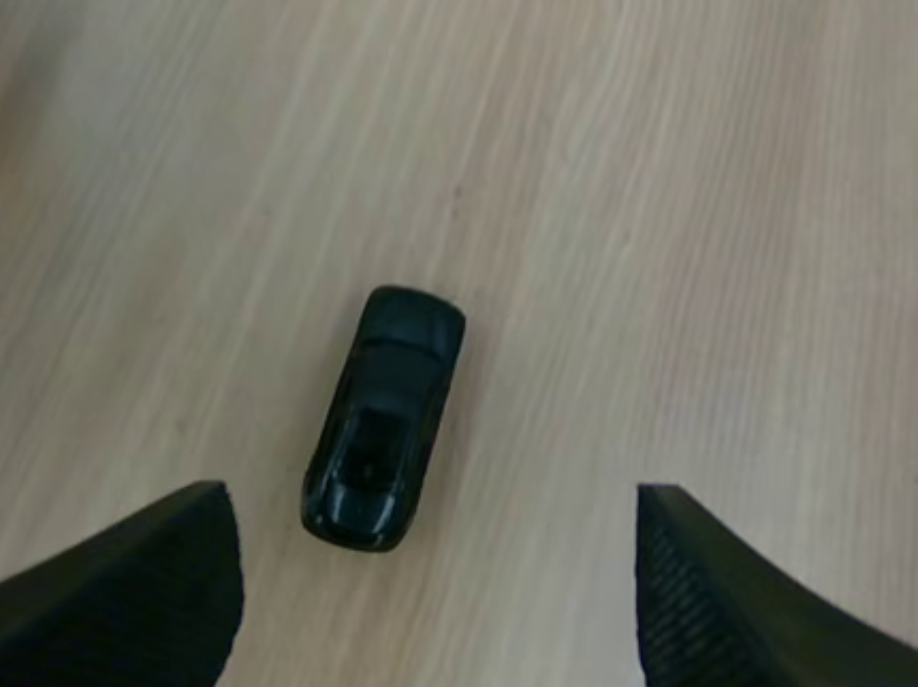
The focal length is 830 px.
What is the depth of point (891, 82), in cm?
29.2
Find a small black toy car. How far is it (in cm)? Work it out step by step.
Pixel: (366, 474)
Edge pixels: (343, 545), (426, 294)
Apparent size = √((426 − 343)² + (545 − 294)²) = 264 px
Physical size ≈ 6.6 cm
Distance from the camera = focal length × physical size / apparent size = 830 × 6.6 / 264 = 20.8 cm
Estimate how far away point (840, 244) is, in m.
0.27
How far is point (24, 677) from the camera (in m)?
0.07
